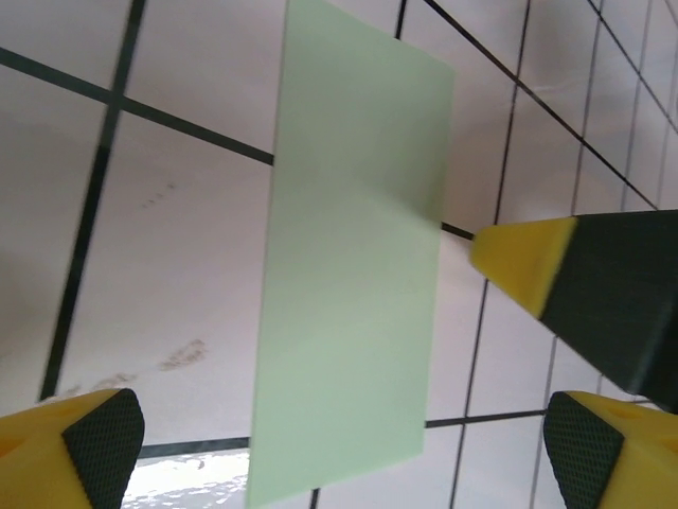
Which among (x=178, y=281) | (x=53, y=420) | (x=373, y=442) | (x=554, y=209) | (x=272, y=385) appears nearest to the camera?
(x=53, y=420)

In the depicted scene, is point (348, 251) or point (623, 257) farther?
point (348, 251)

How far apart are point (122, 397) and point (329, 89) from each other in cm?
12.8

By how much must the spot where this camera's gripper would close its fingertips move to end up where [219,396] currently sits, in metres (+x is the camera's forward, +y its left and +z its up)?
(0.048, 0.041, -0.013)

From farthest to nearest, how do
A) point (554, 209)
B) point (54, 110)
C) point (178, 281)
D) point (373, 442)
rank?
point (554, 209)
point (373, 442)
point (178, 281)
point (54, 110)

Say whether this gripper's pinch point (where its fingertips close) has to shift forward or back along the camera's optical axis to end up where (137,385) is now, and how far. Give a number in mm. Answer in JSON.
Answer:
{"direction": "forward", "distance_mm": 31}

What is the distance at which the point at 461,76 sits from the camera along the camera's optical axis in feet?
0.70

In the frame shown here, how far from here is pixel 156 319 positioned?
127mm

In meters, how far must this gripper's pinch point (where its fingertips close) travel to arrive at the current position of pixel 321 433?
0.09

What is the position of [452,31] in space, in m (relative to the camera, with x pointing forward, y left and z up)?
(0.208, -0.058, 0.113)

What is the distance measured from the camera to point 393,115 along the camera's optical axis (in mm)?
186

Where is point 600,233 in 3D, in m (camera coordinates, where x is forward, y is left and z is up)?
(0.129, -0.082, 0.007)

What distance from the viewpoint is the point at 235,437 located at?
14.6 cm

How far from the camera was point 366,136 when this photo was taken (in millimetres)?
176

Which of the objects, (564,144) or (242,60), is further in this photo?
(564,144)

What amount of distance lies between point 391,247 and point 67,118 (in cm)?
12.9

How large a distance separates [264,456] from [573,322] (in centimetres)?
11.7

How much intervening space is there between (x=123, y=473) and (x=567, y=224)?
140 mm

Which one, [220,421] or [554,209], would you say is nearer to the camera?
[220,421]

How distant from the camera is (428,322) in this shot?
0.684 ft

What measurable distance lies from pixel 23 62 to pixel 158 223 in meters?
0.05

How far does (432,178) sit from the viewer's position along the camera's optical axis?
0.670ft

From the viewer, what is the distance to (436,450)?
21.9 cm

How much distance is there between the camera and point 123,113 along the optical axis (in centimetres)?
11.8

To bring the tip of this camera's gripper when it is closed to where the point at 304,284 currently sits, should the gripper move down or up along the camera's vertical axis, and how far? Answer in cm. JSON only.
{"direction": "up", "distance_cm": 2.4}

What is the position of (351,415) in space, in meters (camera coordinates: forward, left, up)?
(0.179, -0.006, -0.068)

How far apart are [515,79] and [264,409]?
0.23 m
